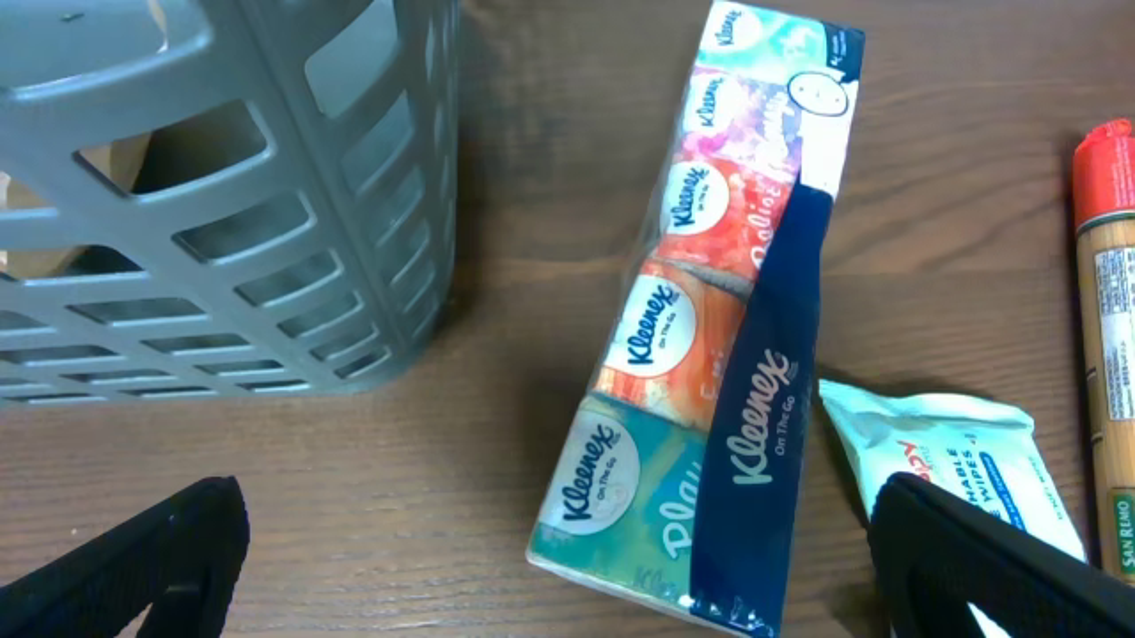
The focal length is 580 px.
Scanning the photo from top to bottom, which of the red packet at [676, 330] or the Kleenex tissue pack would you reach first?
The red packet.
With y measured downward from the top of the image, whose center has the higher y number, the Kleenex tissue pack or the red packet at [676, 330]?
The Kleenex tissue pack.
